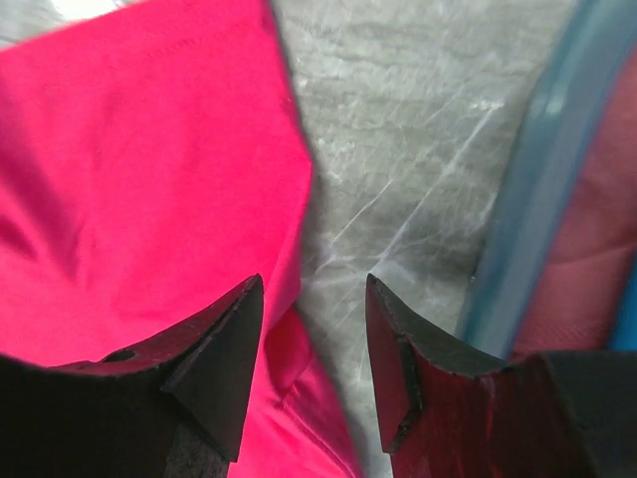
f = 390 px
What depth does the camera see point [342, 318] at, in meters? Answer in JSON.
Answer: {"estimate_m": 0.210}
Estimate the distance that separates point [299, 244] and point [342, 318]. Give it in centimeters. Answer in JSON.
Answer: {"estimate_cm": 4.9}
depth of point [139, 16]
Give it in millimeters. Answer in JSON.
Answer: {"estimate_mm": 168}
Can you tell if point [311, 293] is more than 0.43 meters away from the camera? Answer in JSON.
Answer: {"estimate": false}
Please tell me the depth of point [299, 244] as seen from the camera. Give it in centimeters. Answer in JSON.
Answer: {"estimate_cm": 19.3}
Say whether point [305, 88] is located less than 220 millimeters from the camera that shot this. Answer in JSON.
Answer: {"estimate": true}
